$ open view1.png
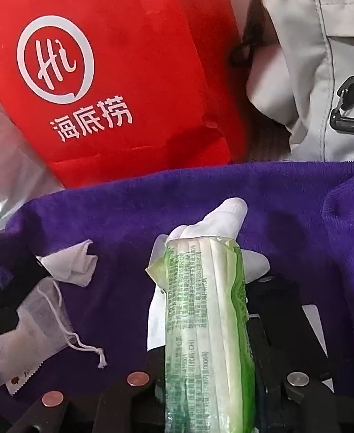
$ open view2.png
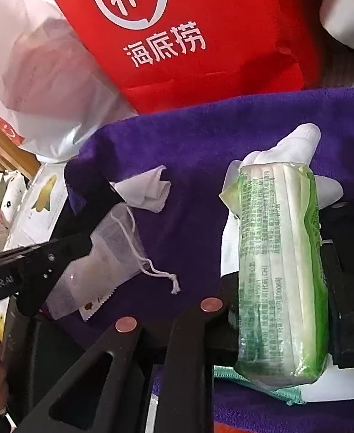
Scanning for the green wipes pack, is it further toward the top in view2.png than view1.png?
yes

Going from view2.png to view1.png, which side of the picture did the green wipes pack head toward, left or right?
left

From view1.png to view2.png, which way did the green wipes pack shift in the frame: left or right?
right

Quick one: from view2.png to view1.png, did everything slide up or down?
down

